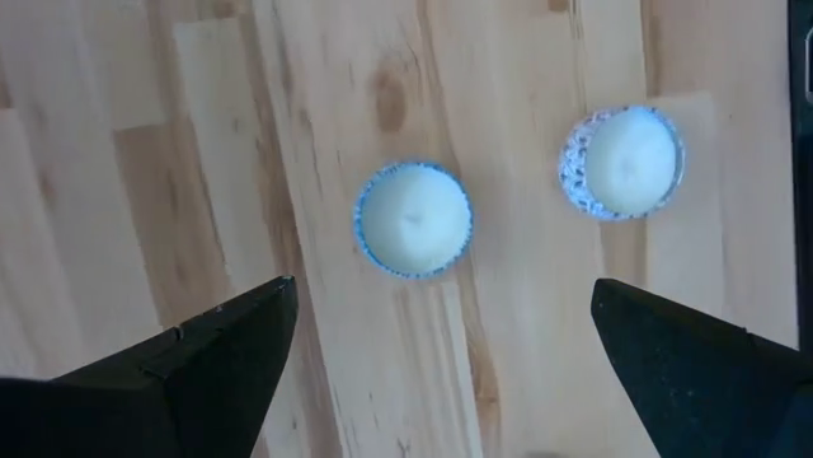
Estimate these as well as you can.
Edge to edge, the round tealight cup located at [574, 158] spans 6.8 cm.
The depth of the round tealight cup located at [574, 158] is 22.0 cm.
